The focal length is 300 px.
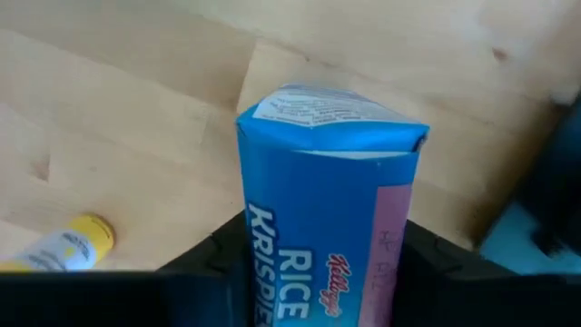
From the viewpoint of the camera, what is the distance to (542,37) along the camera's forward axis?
15.7 centimetres

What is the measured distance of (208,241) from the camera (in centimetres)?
7.2

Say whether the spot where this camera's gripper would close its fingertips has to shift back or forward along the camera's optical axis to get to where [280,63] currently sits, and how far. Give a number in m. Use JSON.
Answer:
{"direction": "forward", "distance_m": 0.064}

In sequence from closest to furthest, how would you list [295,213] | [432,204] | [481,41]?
[295,213], [481,41], [432,204]

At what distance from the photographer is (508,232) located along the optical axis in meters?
0.167

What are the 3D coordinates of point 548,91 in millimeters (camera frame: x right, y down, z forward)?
(147, -40, 165)

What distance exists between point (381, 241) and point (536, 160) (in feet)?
0.473

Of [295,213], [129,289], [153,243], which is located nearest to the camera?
[129,289]

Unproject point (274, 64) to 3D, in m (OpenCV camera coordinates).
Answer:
(-0.009, -0.057, 0.174)

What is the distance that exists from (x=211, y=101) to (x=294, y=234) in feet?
0.462

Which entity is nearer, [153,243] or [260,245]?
[260,245]

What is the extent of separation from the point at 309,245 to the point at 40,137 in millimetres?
226

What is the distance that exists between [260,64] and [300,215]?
0.437 feet

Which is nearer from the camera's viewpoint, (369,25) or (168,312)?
(168,312)

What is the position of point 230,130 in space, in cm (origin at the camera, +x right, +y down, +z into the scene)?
(-3.7, -2.0, 18.8)

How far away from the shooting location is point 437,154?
181 millimetres

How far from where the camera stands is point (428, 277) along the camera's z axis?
0.206 ft

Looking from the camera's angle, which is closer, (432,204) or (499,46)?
(499,46)

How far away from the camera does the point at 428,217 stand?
0.639 feet

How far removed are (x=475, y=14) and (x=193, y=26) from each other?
0.156 m

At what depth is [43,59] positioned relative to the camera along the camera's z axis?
185 mm

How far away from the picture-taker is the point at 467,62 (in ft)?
0.538

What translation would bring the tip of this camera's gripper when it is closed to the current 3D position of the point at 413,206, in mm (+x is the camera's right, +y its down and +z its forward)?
(71, 11, 84)

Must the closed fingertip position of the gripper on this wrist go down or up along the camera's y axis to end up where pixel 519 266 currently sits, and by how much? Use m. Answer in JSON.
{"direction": "down", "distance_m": 0.043}

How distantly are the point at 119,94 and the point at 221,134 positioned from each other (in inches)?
2.76

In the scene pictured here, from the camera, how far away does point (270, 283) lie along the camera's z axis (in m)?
0.068

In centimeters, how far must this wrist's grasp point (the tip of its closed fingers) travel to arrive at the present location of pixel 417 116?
10.4
